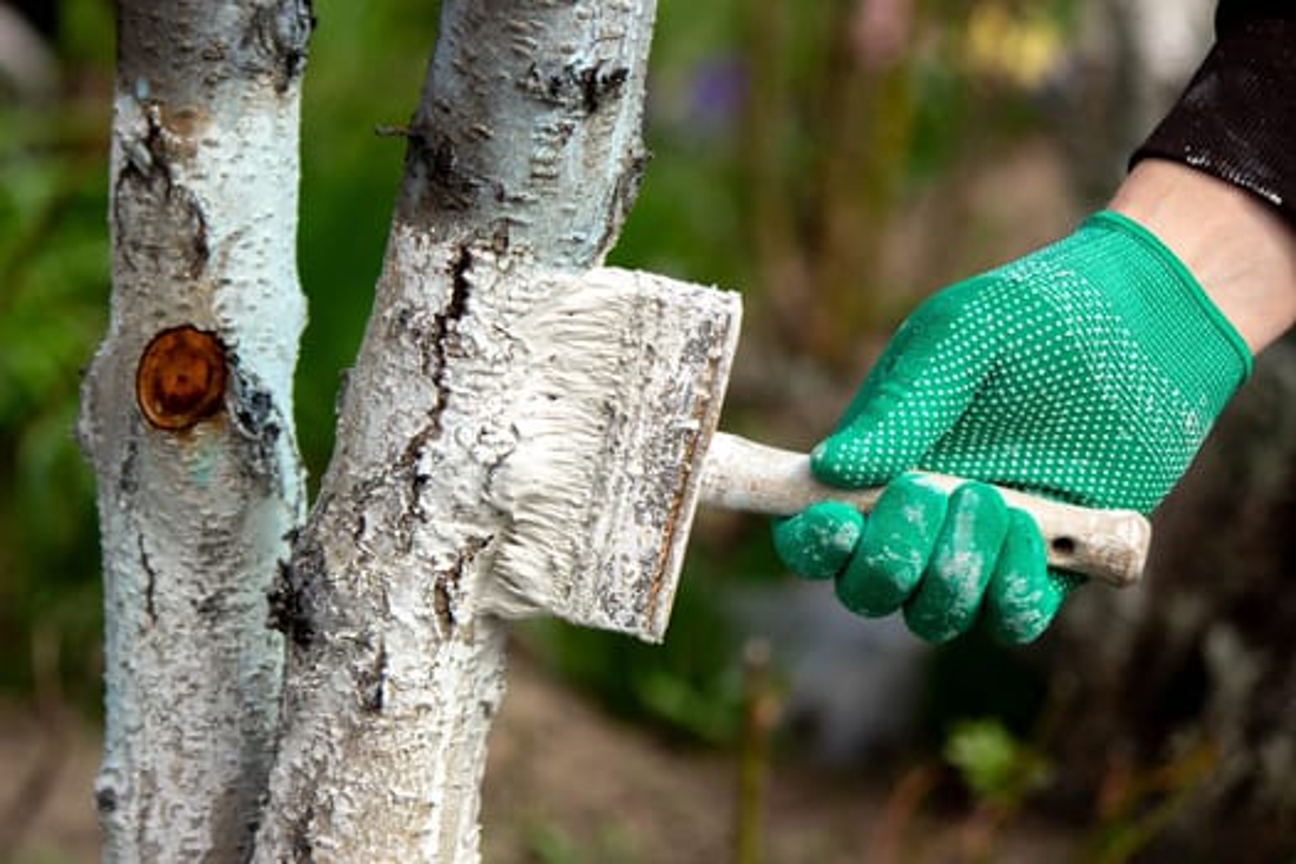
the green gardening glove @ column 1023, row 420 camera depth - 37.8 inches
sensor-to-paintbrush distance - 34.3 inches
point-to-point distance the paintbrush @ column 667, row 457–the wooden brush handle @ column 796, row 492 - 2.5 inches
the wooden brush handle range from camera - 36.0 inches
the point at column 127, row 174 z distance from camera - 34.8 inches
